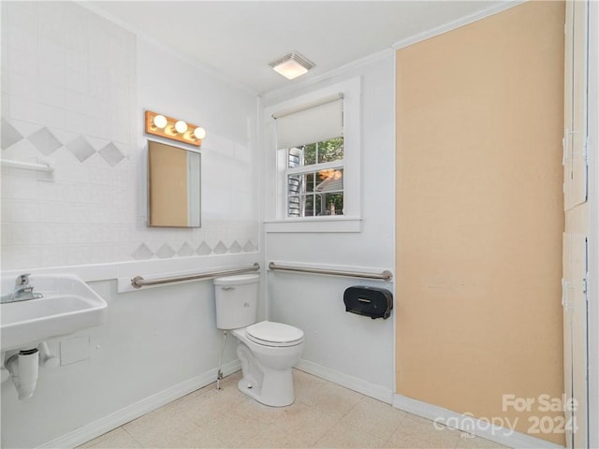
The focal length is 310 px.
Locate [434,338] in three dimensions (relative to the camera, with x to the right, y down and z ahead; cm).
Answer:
(82, 69, 188)

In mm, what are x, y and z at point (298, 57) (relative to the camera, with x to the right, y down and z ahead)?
(-10, -1154, 2150)

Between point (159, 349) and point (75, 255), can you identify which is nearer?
point (75, 255)

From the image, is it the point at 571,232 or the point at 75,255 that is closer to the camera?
the point at 571,232

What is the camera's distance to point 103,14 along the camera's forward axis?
1753 mm

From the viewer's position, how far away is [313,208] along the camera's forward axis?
2.57 m

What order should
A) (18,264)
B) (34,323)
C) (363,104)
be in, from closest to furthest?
(34,323), (18,264), (363,104)

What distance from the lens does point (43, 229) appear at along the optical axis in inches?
60.8

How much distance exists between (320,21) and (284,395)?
232cm

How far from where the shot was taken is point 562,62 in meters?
1.52

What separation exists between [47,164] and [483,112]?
2.31 metres

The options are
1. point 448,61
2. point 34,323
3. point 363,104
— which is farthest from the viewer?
point 363,104

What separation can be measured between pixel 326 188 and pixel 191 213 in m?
1.03

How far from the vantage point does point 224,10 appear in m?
1.72

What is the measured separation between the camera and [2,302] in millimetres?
1289

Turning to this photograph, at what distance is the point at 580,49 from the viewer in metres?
1.08

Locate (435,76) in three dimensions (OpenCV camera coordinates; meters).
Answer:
(0.83, -0.90, 1.89)

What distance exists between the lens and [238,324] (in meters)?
2.29

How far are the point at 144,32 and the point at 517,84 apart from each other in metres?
2.17

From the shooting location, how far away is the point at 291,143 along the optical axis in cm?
260

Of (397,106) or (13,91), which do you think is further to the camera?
(397,106)

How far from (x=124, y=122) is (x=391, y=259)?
1869 mm

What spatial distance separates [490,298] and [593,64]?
1.20 meters
